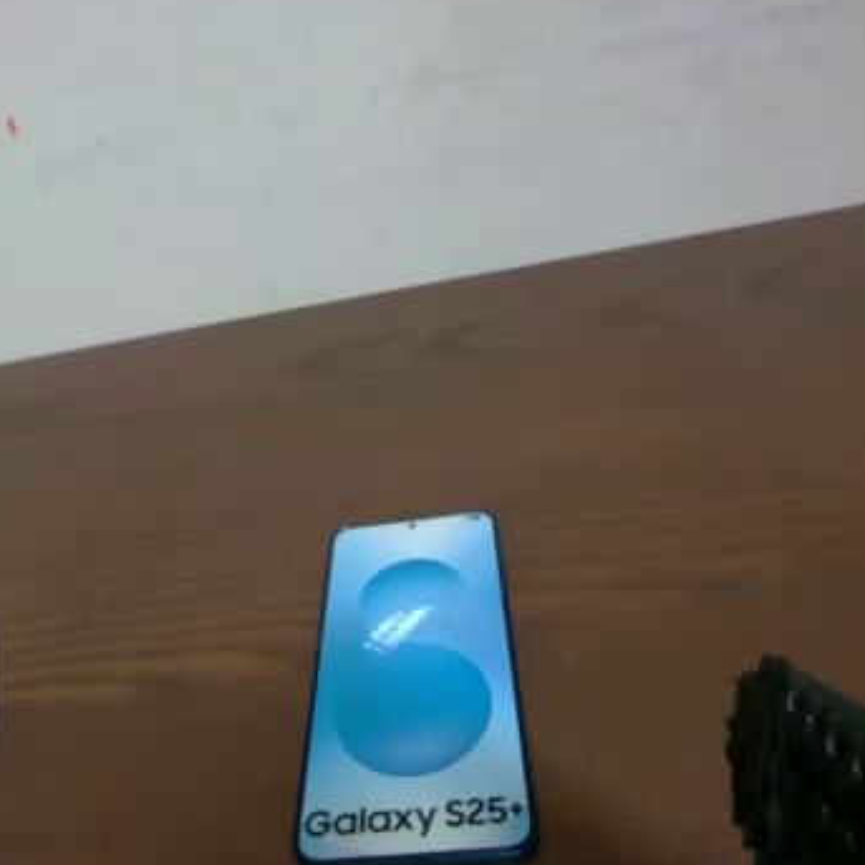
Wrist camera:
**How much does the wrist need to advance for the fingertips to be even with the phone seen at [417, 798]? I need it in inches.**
4.1

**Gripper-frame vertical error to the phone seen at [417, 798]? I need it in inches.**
5.7 down

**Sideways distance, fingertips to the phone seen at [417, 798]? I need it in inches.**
0.7 to the right

